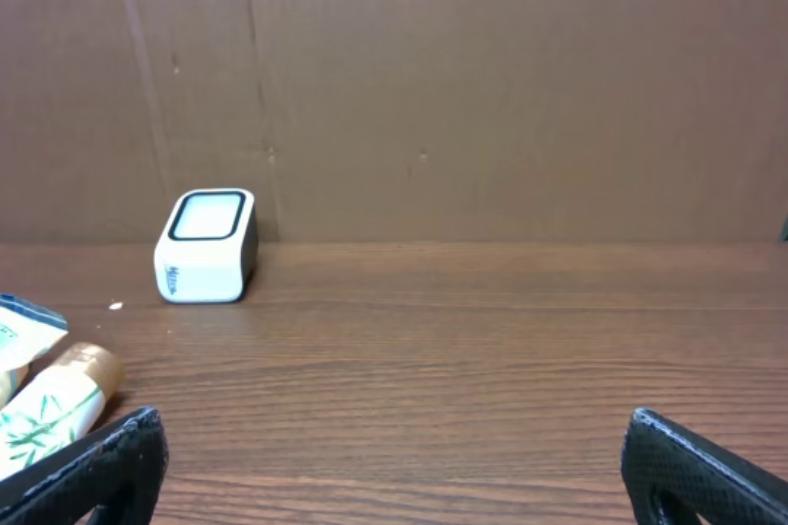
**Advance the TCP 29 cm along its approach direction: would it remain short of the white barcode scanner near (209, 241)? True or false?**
true

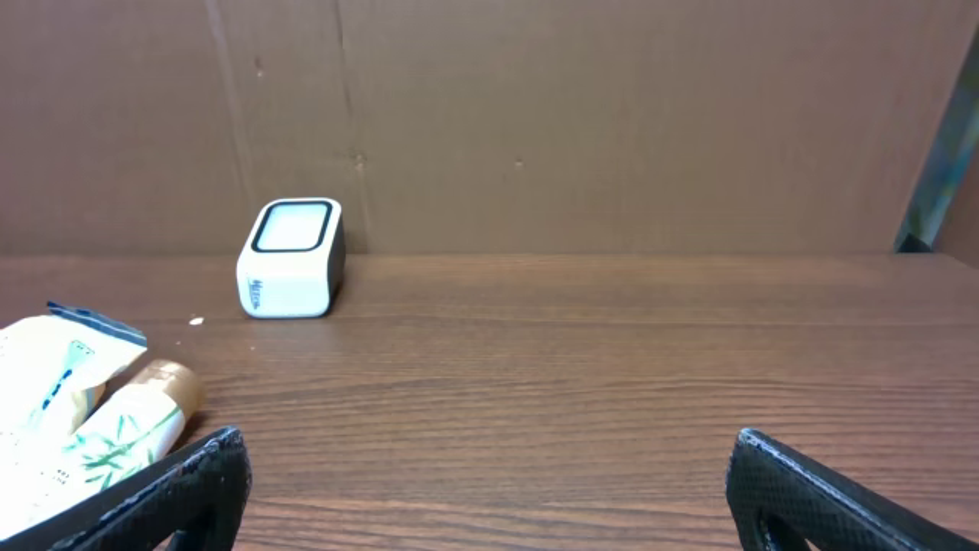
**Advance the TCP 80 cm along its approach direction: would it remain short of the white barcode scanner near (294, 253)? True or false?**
false

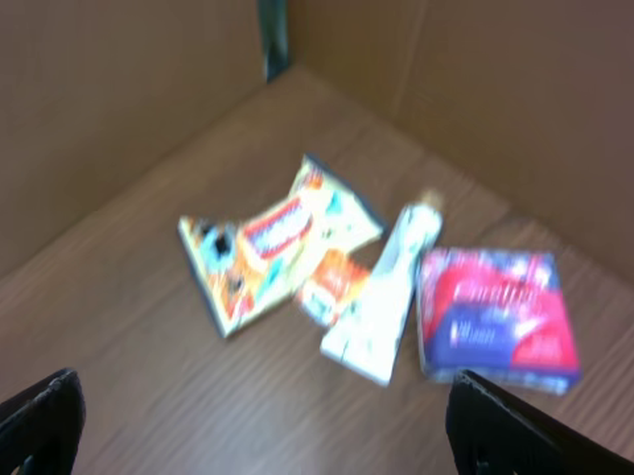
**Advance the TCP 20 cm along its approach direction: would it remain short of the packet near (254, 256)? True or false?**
true

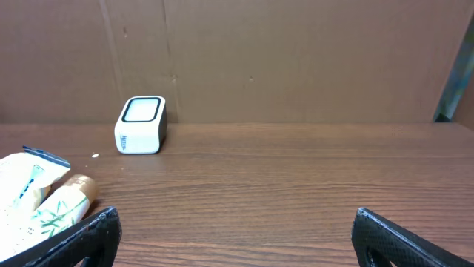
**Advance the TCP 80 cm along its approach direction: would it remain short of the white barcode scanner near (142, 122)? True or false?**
false

